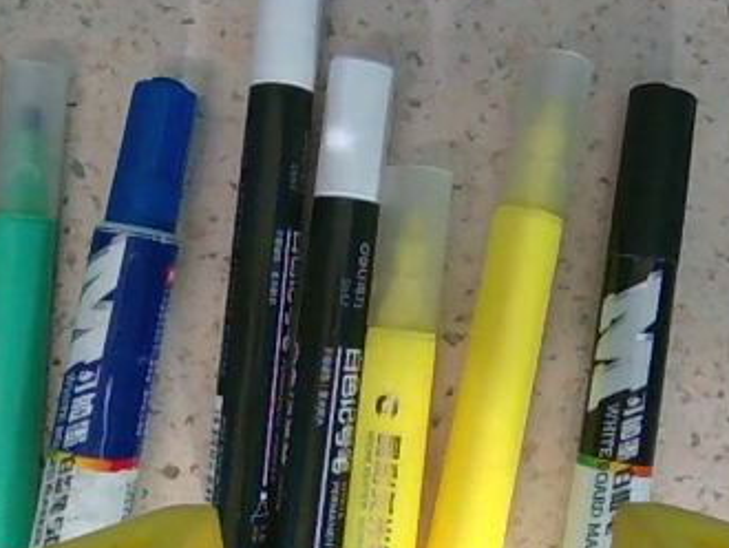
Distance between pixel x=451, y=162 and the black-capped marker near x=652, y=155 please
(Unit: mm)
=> 45 millimeters
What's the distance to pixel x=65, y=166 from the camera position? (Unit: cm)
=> 20.9 centimeters
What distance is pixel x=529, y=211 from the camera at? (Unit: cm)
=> 18.3 centimeters
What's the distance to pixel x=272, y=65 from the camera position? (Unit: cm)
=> 19.0 centimeters
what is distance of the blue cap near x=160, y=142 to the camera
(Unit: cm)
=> 19.2 centimeters
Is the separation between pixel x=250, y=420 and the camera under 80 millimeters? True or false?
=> false
